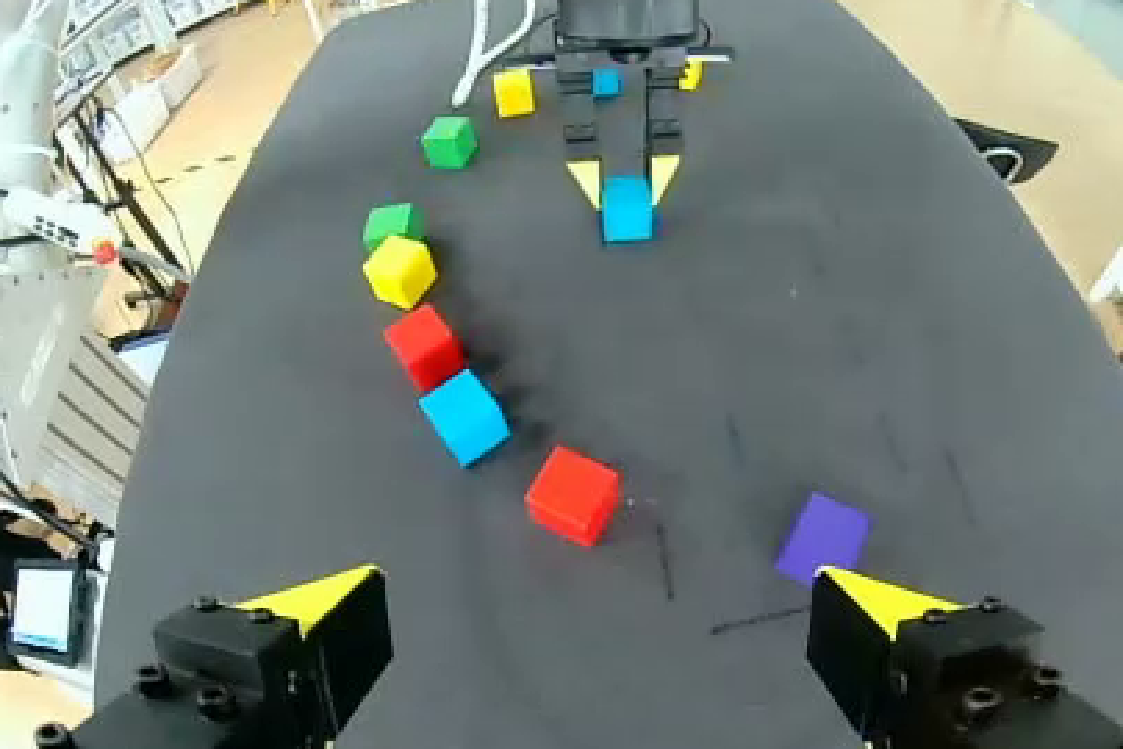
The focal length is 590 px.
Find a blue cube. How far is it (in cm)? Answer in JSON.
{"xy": [464, 406], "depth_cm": 27.2}
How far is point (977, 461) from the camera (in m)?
0.274
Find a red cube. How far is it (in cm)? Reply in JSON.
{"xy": [575, 495], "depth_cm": 24.6}
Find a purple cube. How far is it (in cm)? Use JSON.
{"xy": [827, 536], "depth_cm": 22.9}
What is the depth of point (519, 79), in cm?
44.8
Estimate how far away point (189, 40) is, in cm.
301.4
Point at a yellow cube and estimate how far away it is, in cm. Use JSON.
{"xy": [400, 267], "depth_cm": 32.5}
